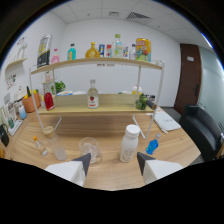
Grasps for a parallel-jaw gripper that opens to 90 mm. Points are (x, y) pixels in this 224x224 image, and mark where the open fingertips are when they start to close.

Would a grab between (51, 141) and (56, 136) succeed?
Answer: No

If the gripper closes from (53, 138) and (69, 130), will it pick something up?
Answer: No

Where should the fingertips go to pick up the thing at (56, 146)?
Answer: [[44, 141], [59, 133]]

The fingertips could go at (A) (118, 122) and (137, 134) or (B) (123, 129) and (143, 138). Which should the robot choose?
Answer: B

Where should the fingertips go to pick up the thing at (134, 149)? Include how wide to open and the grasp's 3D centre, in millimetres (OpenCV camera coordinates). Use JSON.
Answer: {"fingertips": [[120, 135], [141, 140]], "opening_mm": 60, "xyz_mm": [53, 70, 233]}

